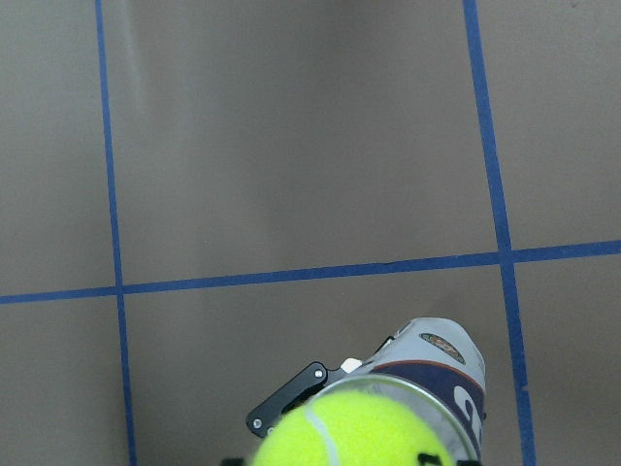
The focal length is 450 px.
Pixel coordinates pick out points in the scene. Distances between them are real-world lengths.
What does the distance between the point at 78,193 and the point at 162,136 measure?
135mm

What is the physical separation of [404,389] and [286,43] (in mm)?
361

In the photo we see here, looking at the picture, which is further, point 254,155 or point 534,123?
point 254,155

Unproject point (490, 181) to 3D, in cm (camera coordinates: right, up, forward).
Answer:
(14.6, 4.1, 36.3)

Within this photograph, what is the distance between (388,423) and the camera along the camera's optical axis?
13.9 centimetres

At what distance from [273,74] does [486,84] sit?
19.6 cm

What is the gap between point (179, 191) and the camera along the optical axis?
473mm

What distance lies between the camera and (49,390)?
0.539 metres

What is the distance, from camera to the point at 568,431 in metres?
0.340

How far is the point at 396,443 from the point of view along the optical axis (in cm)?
13.3

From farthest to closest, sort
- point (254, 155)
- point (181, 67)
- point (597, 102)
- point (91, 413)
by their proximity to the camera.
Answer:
point (91, 413) → point (181, 67) → point (254, 155) → point (597, 102)

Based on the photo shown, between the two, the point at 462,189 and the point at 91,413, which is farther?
the point at 91,413

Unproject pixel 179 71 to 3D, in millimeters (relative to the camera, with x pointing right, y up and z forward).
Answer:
(-140, 170, 475)

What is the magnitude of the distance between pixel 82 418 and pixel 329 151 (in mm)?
418

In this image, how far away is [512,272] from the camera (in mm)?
356

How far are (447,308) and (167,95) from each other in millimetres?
357

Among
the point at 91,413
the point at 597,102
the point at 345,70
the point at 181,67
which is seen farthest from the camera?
the point at 91,413

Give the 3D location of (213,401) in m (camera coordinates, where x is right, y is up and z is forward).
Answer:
(-0.098, -0.172, 0.454)

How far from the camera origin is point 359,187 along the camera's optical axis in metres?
0.403

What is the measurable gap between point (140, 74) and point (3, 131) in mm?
226

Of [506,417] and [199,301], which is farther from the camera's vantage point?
[199,301]

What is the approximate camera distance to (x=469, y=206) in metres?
0.368

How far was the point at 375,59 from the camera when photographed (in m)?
0.399
